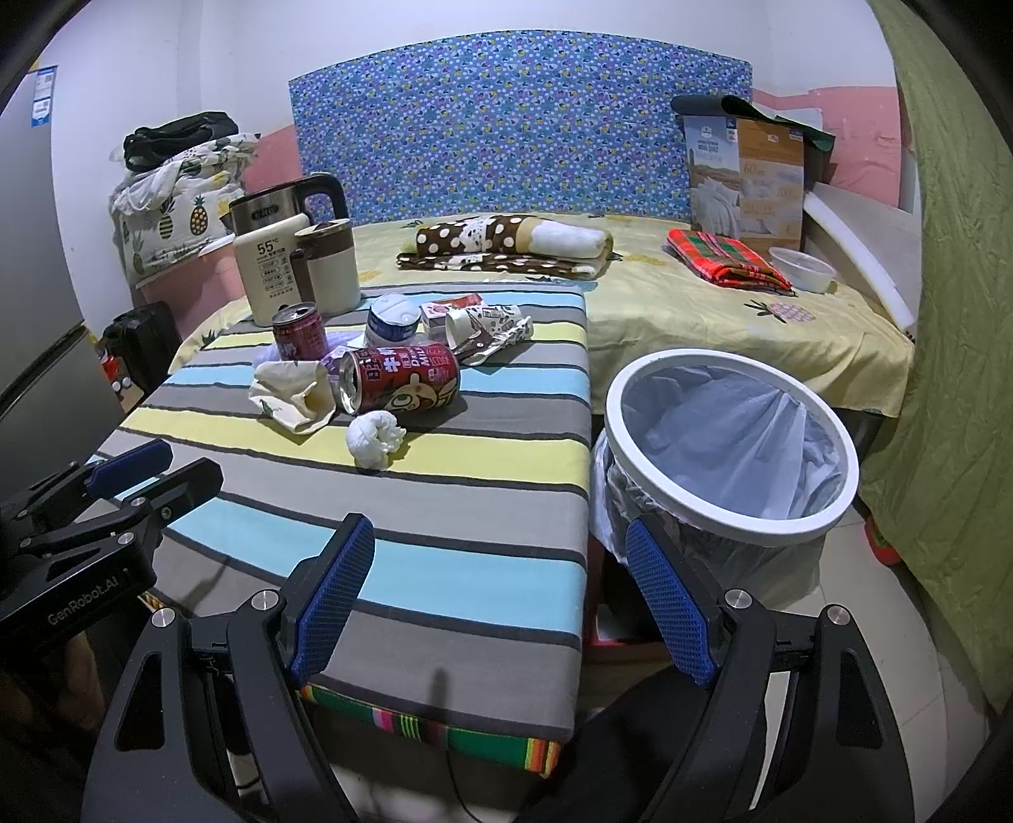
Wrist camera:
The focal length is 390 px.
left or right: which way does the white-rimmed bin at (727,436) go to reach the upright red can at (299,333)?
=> left
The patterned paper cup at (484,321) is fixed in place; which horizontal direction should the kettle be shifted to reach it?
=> right
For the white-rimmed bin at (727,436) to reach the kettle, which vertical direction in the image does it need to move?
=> up
